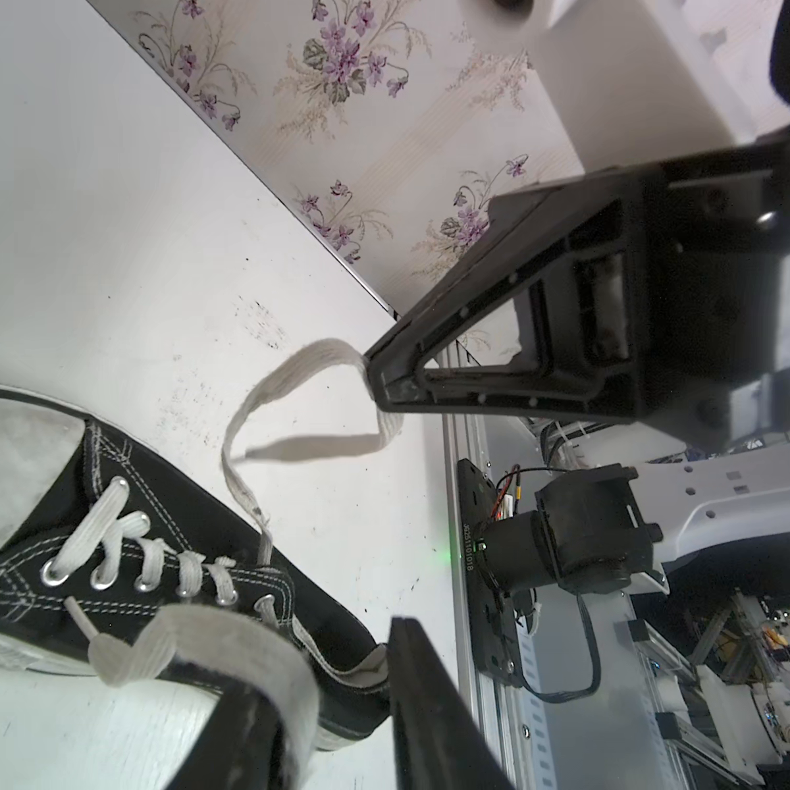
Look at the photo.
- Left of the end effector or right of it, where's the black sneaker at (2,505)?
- Left
